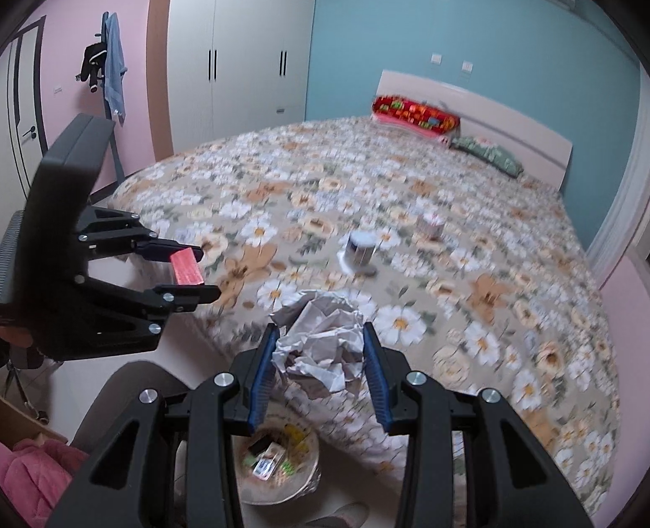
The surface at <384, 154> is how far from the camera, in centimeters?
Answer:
Close to 112.1 cm.
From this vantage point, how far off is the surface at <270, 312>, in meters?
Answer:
It's 0.388 m away.
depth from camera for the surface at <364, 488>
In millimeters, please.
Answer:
Maybe 544 mm.
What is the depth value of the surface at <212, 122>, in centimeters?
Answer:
181.0 cm or so.
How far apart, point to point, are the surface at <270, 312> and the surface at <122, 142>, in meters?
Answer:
It comes to 2.504 m.
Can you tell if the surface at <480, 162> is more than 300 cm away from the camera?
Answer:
Nope.
